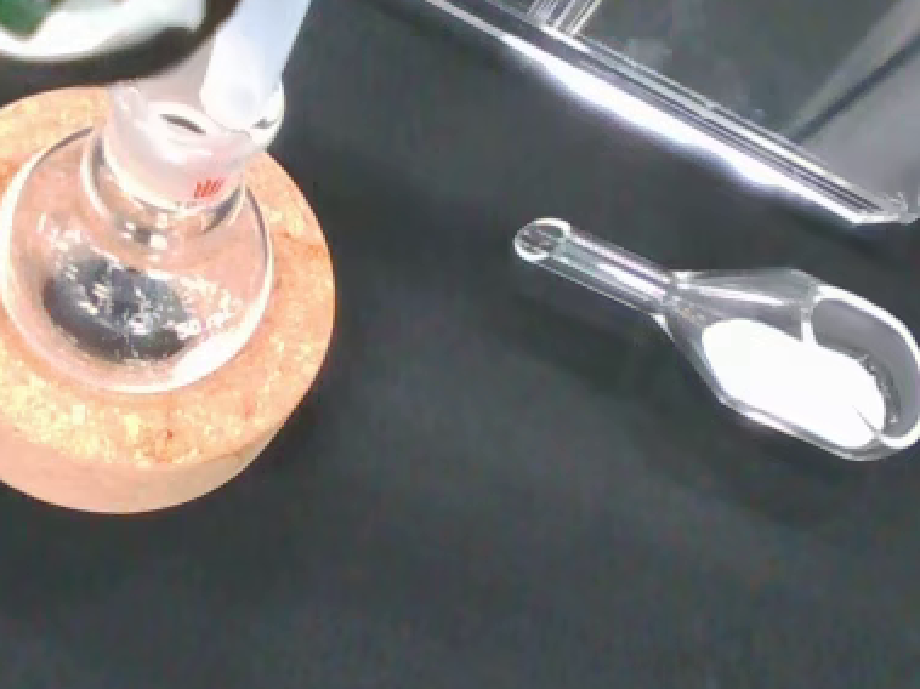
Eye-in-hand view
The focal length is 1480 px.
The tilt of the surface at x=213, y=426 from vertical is 85°.
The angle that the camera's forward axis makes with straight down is 31°.
